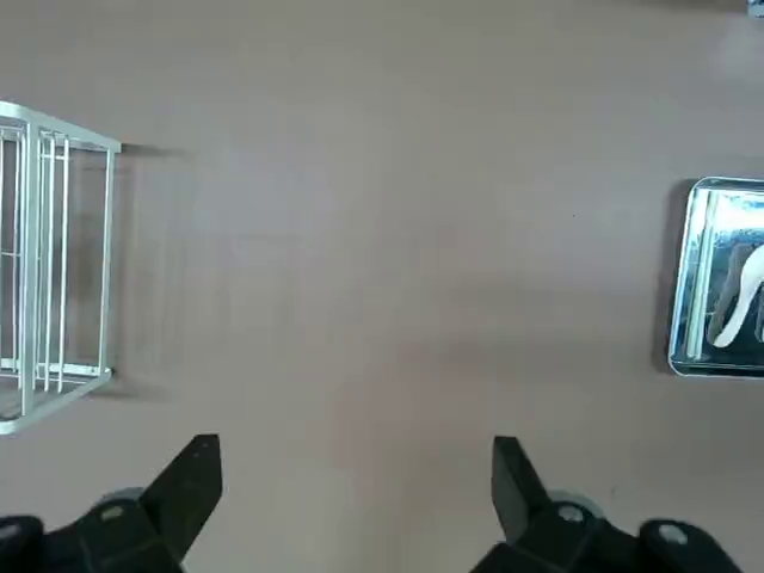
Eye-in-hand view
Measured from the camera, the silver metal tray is 609 mm away.
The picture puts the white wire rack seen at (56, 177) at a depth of 590 mm.
